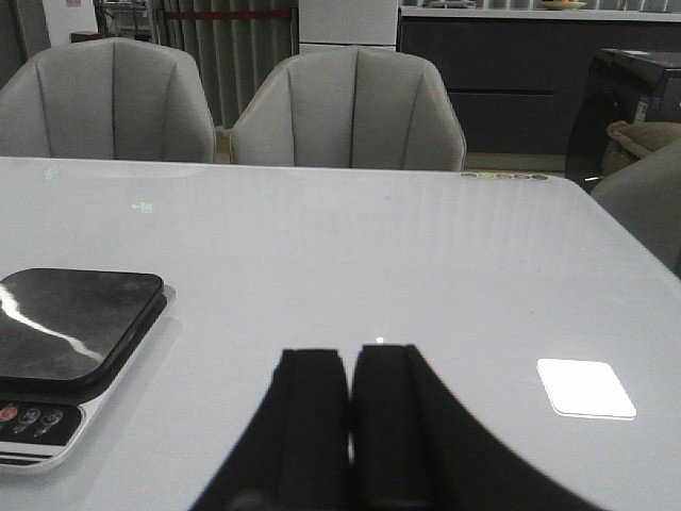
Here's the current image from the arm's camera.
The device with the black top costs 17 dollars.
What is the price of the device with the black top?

It costs 17 dollars.

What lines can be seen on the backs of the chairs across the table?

They have seams running up and down.

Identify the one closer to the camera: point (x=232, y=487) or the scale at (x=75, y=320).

point (x=232, y=487)

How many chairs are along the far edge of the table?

Two chairs

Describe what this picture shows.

A dark gripper reaches over a white table that holds a black-topped device with buttons and a flat white square, with grey chairs around it.

